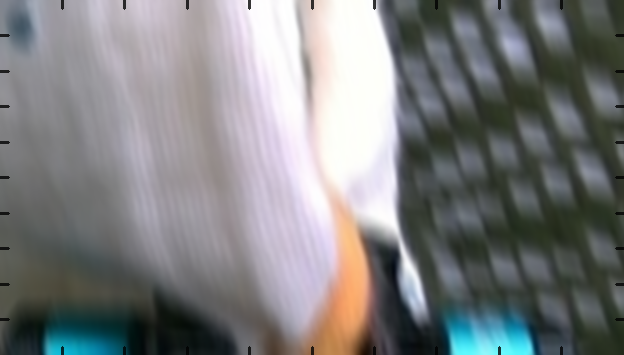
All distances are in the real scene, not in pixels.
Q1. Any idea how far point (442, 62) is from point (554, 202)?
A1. 0.041 meters

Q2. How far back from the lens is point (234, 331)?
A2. 0.081 meters

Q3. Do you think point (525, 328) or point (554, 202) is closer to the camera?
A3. point (525, 328)

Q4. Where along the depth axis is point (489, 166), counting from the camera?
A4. 0.184 meters

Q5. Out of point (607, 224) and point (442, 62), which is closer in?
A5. point (607, 224)

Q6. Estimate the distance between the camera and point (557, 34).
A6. 0.162 meters

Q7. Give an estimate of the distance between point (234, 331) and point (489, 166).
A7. 0.114 meters

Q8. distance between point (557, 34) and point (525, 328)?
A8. 0.091 meters

